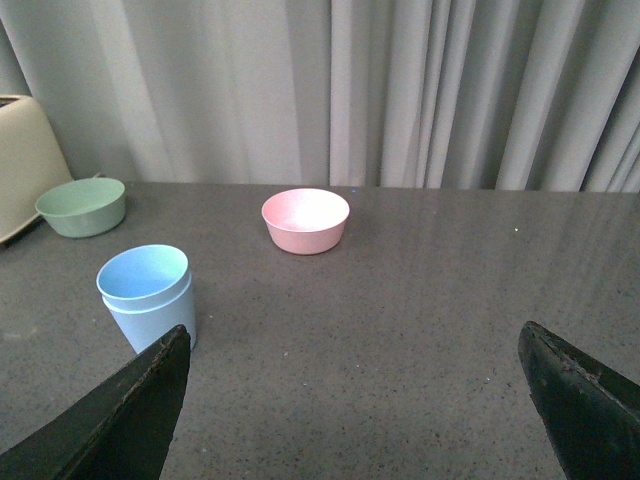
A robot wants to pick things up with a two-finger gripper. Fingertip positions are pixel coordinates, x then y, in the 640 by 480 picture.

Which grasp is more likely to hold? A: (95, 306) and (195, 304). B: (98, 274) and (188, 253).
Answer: A

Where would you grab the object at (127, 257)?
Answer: [[98, 310], [199, 279]]

